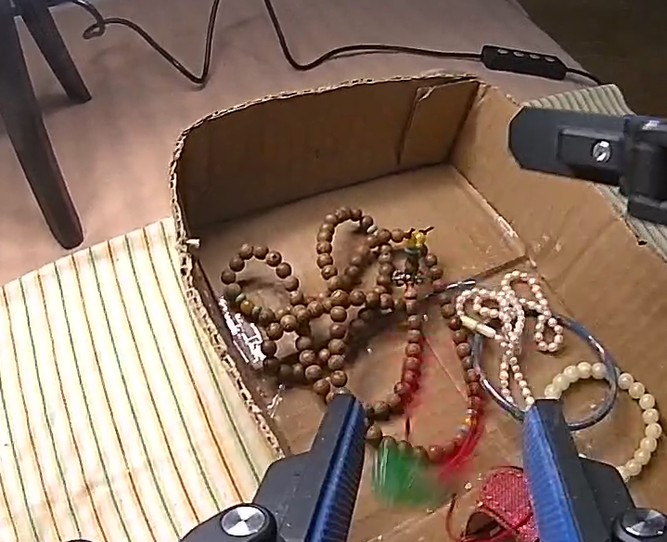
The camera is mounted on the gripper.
Given the spot at pixel <301, 264> and the green pendant located at <400, 480>, the farther one from the lens is the spot at pixel <301, 264>.
Given the spot at pixel <124, 37> and the spot at pixel <388, 407>, the farther one from the lens is the spot at pixel <124, 37>.
Given the spot at pixel <10, 456> and the spot at pixel <642, 54>, the farther one from the lens is the spot at pixel <642, 54>.
Given the spot at pixel <129, 517> and the spot at pixel <534, 137>, the farther one from the lens is the spot at pixel <129, 517>.
The distance from the green pendant located at <400, 480> to the spot at pixel <534, 137> is 5.3 in.
